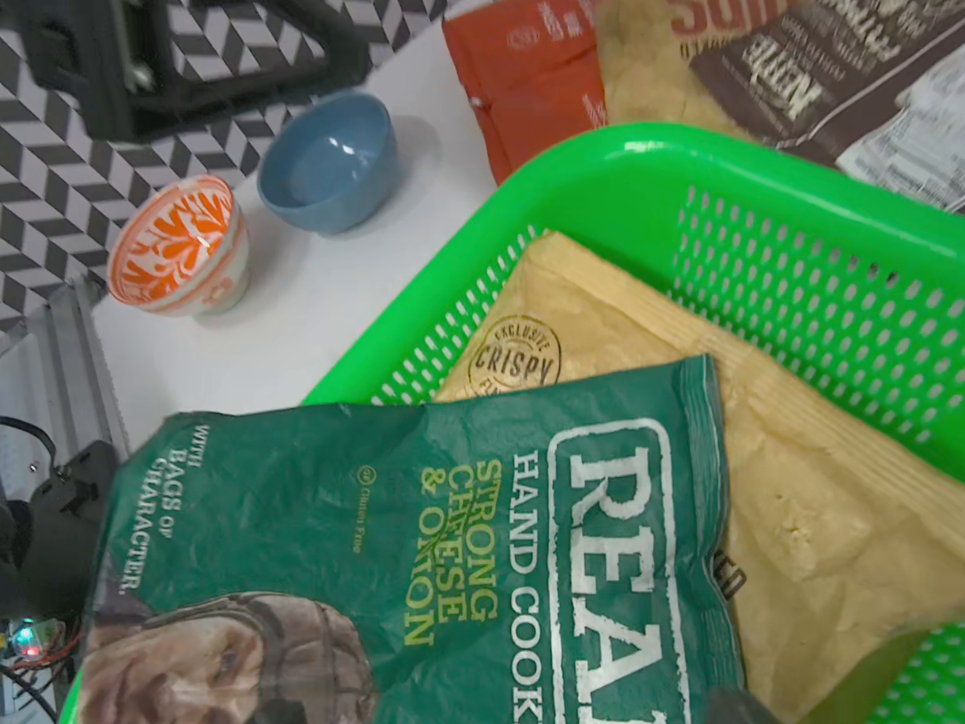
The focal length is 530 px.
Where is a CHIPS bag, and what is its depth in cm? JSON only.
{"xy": [440, 571], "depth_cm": 21.3}
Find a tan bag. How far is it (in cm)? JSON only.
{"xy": [872, 551], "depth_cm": 16.6}
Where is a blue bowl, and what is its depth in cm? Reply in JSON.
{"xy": [329, 168], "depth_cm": 45.4}
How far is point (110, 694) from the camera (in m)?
0.181
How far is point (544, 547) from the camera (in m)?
0.210
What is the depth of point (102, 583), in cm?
19.5
